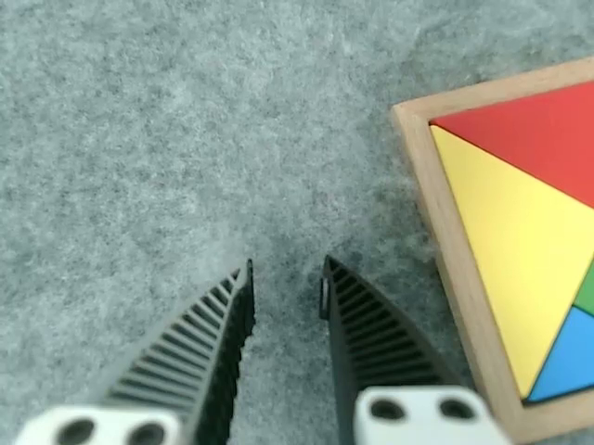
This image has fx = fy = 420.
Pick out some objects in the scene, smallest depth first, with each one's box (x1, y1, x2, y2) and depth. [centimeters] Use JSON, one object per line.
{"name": "blue puzzle piece", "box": [527, 307, 594, 402], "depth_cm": 13.7}
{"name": "green puzzle piece", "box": [575, 261, 594, 315], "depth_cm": 14.0}
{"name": "yellow triangle piece", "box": [431, 126, 594, 398], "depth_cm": 14.4}
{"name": "wooden tangram tray", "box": [393, 58, 594, 443], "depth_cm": 15.0}
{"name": "red triangle piece", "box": [431, 82, 594, 208], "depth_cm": 15.2}

